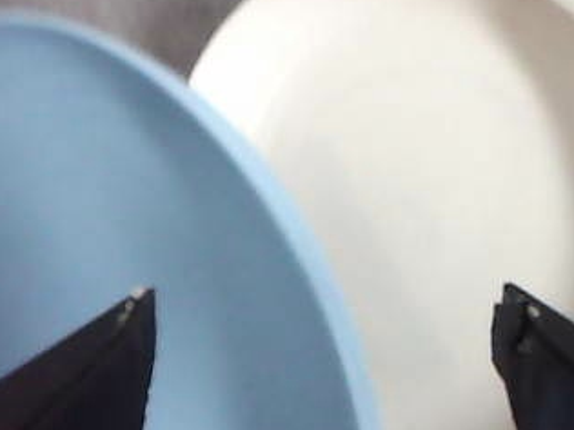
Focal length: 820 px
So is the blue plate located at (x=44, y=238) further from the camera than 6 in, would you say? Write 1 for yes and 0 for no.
1

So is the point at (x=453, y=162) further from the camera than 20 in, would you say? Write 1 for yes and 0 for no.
0

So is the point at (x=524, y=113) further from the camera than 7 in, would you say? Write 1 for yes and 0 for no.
1

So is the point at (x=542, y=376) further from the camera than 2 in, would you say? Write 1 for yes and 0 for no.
1

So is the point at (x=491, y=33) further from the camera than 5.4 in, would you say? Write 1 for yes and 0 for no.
1

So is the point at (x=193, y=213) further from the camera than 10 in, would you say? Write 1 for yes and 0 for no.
0

